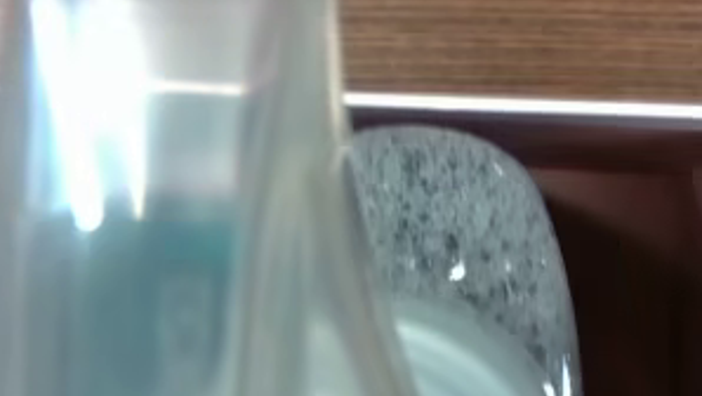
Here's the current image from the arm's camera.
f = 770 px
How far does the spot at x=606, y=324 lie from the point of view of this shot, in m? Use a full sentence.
From where the picture was taken, the spot at x=606, y=324 is about 0.188 m away.

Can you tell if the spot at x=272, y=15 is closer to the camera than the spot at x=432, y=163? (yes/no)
no

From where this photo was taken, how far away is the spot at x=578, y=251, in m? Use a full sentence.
The spot at x=578, y=251 has a depth from the camera of 0.190 m.

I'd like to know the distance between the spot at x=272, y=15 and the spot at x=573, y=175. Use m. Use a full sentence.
A string stretched from the spot at x=272, y=15 to the spot at x=573, y=175 would measure 0.087 m.

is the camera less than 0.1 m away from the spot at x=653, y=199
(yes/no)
no

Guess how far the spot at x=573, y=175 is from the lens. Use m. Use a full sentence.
The estimated depth of the spot at x=573, y=175 from the camera is 0.190 m.

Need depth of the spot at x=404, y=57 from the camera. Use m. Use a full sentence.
The spot at x=404, y=57 lies at roughly 0.202 m from the camera.

